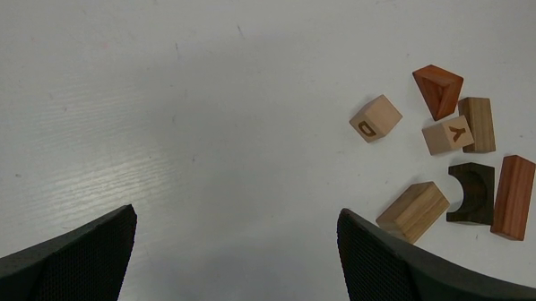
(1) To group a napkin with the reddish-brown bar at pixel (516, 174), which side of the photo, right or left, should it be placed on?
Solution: right
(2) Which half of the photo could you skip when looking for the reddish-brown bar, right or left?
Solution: left
